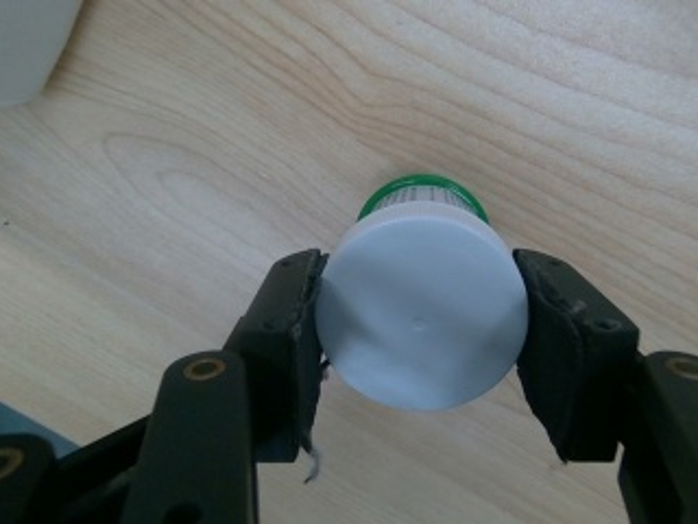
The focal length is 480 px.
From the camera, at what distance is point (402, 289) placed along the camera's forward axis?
7.7 cm

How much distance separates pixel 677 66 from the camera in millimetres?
123

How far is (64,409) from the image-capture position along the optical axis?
0.659ft

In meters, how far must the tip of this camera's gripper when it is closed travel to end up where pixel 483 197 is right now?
0.05

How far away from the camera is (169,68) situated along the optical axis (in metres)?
0.15

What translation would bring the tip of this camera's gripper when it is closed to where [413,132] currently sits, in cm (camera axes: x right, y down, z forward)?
(0.3, -4.5, 2.9)

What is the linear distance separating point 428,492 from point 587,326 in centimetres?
14.2

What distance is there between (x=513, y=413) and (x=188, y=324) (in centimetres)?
12.2

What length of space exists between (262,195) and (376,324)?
0.293ft

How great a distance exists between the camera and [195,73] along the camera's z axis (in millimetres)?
147

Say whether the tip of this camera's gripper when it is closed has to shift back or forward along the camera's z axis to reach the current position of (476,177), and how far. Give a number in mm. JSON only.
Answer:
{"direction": "forward", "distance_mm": 30}

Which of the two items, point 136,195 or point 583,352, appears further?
point 136,195

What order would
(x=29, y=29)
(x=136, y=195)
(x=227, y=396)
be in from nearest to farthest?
(x=227, y=396)
(x=29, y=29)
(x=136, y=195)

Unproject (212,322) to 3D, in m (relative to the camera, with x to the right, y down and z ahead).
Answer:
(-0.049, 0.022, 0.175)

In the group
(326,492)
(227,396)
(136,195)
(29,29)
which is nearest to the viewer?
(227,396)

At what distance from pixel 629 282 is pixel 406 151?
0.267 ft

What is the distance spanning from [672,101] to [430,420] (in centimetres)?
12.8

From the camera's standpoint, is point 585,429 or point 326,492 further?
point 326,492

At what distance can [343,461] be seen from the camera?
18.6 cm

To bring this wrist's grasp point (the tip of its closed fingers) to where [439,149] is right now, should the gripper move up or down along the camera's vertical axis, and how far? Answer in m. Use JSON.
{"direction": "up", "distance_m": 0.040}

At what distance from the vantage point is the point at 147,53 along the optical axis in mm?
147

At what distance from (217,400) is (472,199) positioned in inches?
3.90

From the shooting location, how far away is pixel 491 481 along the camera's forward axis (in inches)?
6.97

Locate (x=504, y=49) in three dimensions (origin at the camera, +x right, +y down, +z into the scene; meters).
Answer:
(0.044, -0.059, 0.129)

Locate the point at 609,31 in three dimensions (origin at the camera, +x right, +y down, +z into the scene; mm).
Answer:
(71, -62, 123)

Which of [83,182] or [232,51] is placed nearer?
[232,51]

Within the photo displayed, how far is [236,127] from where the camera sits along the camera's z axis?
0.15m
